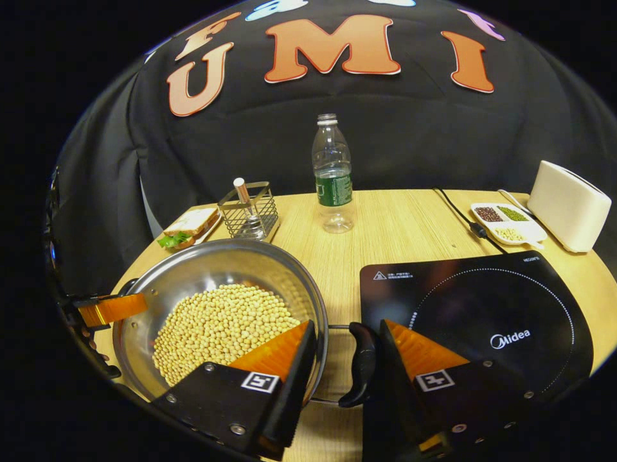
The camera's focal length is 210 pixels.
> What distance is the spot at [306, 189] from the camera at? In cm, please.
63.8 cm
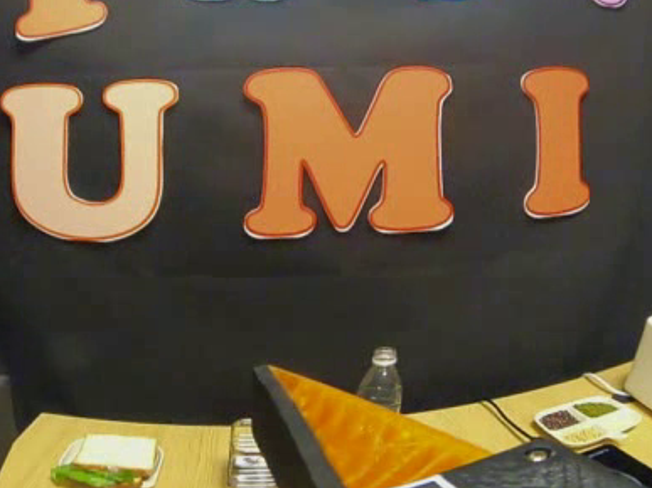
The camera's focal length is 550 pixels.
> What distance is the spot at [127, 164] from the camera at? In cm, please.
86.9 cm
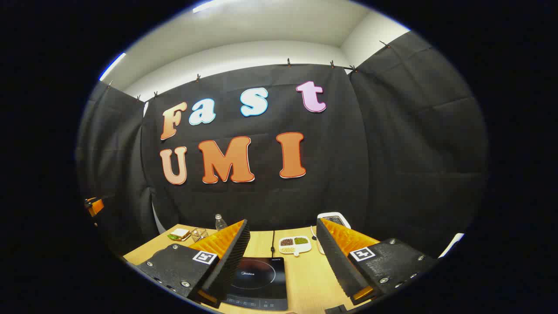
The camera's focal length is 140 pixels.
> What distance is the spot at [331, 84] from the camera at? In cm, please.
89.0 cm
